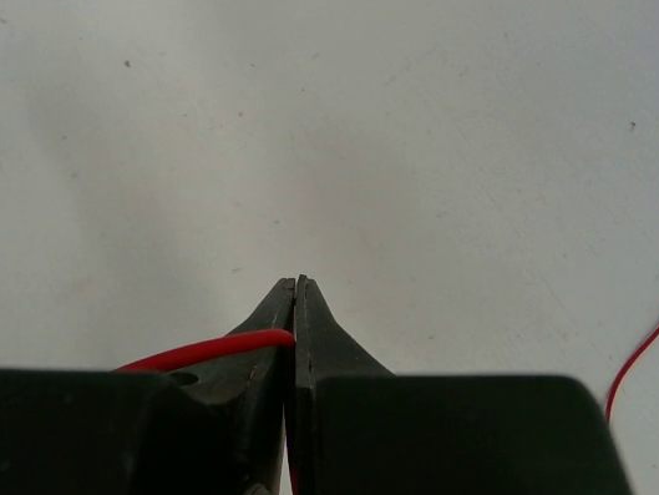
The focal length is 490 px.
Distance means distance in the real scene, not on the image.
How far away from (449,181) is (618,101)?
163 millimetres

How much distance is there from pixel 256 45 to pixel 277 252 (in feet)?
0.59

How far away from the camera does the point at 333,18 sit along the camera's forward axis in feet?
1.35

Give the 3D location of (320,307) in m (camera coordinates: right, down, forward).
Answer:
(-0.002, 0.014, 0.118)

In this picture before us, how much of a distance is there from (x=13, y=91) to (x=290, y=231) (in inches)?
9.91

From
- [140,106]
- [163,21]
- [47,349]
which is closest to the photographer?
[47,349]

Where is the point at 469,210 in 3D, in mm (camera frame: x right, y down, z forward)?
(102, -27, 358)

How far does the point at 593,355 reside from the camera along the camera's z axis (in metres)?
0.33

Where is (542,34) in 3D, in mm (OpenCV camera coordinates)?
(182, -182, 414)

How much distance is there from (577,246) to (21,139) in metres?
0.42

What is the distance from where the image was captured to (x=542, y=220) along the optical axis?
0.36 meters

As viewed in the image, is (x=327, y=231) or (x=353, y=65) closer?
(x=327, y=231)

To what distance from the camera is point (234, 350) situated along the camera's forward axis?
0.09m

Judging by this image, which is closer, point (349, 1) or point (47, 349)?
point (47, 349)

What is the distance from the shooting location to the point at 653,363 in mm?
328

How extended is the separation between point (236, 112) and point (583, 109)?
0.28 meters

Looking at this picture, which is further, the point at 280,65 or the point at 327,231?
the point at 280,65

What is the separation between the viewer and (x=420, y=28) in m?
0.41

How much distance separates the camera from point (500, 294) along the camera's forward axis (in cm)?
33.9

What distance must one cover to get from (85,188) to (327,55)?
0.22 metres

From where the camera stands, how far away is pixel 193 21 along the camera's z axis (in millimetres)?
403

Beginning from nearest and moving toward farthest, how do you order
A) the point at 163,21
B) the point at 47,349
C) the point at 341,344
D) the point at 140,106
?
the point at 341,344, the point at 47,349, the point at 140,106, the point at 163,21

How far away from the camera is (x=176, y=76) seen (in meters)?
0.39
